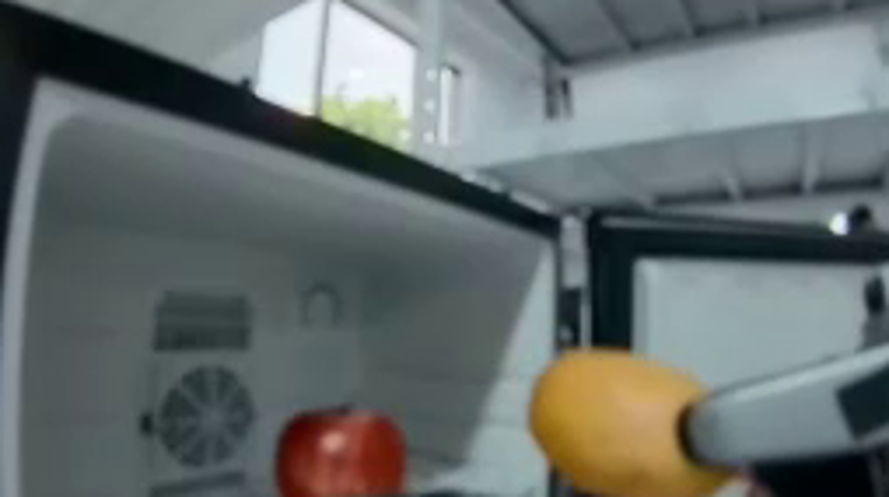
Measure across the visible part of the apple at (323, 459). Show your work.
Physical span ≈ 7.3 cm
Opposite edges: (276, 467), (403, 446)
Apparent span = sqrt((403 - 276)^2 + (467 - 446)^2) = 129 px
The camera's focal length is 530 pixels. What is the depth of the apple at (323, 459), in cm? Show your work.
Distance from the camera = focal length * physical span / apparent span = 530 * 7.3 / 129 = 30.0 cm
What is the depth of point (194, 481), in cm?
37.1
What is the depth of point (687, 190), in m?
1.072
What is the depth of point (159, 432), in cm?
35.3
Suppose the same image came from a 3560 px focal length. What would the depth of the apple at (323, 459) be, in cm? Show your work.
Distance from the camera = focal length * physical span / apparent span = 3560 * 7.3 / 129 = 201.5 cm
